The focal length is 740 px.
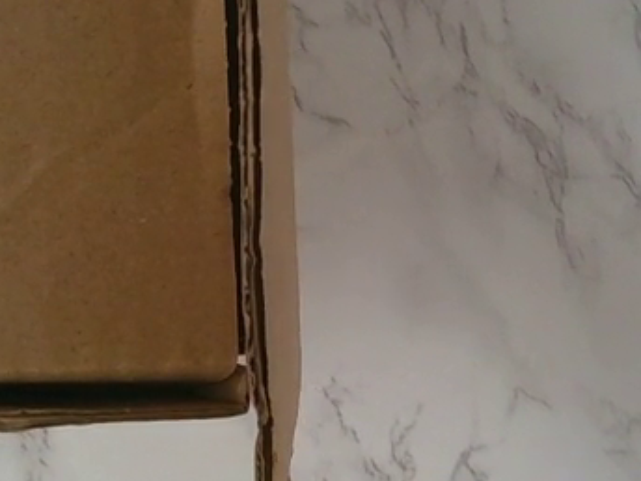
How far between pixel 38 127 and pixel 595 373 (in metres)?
0.242

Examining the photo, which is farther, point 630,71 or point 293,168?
point 630,71

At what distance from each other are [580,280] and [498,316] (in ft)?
0.114

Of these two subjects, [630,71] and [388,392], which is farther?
[630,71]

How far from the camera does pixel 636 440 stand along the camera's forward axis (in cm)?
27.6

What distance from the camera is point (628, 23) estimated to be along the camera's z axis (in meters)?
0.300

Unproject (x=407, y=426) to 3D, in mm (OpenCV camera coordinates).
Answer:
(31, 66, 264)

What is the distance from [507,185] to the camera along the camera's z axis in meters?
0.283

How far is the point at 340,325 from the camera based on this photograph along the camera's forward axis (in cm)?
26.5

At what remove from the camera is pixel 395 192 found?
0.904 ft

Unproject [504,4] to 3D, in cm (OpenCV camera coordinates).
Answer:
(7.0, -9.1, 29.3)

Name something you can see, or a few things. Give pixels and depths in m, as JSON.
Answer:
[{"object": "box", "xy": [62, 109], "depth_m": 0.088}]

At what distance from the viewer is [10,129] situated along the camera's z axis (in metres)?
0.087

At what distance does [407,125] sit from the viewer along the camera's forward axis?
0.918ft

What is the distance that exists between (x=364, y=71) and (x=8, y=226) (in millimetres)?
212

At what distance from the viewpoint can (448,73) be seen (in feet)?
0.937

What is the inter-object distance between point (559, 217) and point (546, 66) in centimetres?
5.9

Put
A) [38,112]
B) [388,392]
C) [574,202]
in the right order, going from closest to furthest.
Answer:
[38,112]
[388,392]
[574,202]
